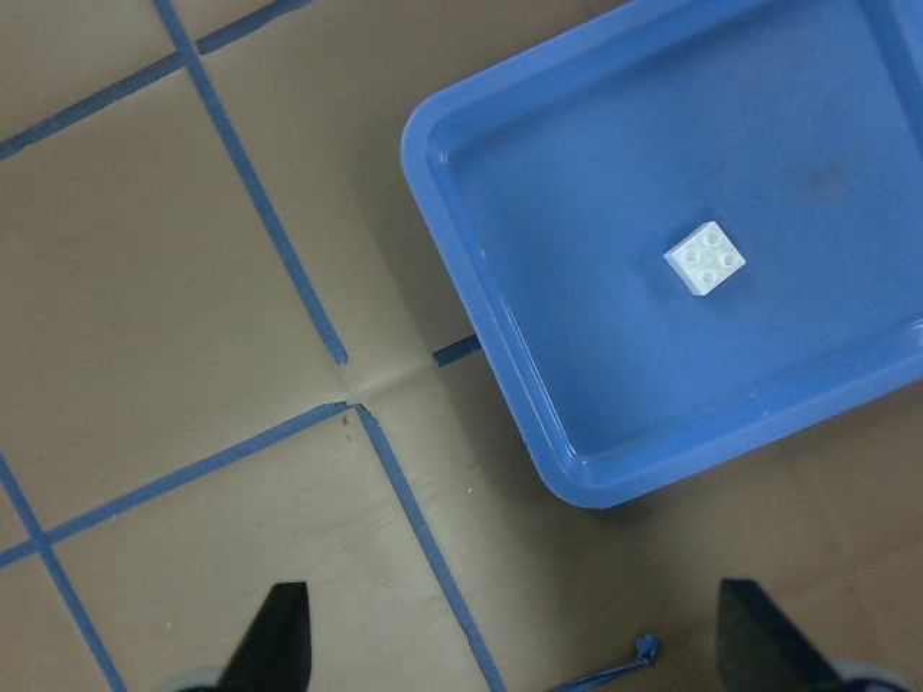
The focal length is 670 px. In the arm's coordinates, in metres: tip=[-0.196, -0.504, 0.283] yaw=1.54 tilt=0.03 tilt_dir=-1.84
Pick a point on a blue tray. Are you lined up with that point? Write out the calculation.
Blue tray: at (765, 118)
Spot straight below the gripper: (497, 392)
Offset right in the image ≈ 0.170 m
Offset up in the image ≈ 0.174 m
Image right, in the arm's axes = (cos(yaw), sin(yaw)) = (cos(1.54), sin(1.54)) = (0.031, 1.000)
Image up, in the arm's axes = (-sin(yaw), cos(yaw)) = (-1.000, 0.031)
Move = offset right × image right + offset up × image up = 0.170 × (0.031, 1.000) + 0.174 × (-1.000, 0.031) = (-0.169, 0.175) m
Target = tip + move = (-0.196, -0.504) + (-0.169, 0.175) = (-0.365, -0.329) m
Distance to move = √((-0.169)² + 0.175²) = 0.243 m
Lined up (within 0.02 m)? 0.243 ≥ 0.02, so no
